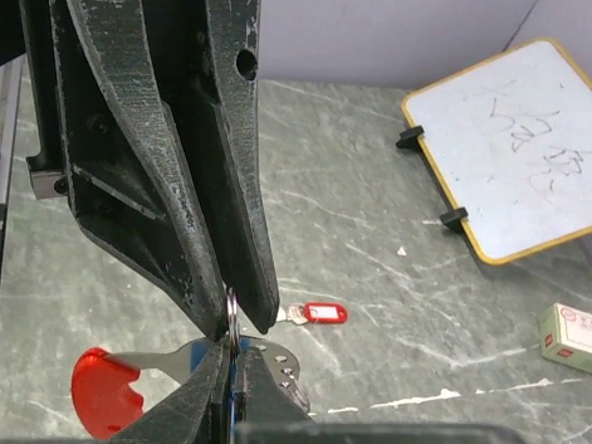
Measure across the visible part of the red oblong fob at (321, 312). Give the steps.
True size ≈ 4.6 cm
Opposite edges: (303, 312), (346, 312)
Size in pixels = 346 − 303 = 43 px
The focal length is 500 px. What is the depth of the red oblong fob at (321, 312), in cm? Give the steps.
Depth = focal length × true size ÷ size in pixels = 500 × 4.6 ÷ 43 = 53.5 cm
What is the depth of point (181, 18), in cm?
14.6
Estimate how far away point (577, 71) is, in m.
0.625
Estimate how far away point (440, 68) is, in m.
0.801
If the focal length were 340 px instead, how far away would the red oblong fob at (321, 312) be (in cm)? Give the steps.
Depth = focal length × true size ÷ size in pixels = 340 × 4.6 ÷ 43 = 36.4 cm
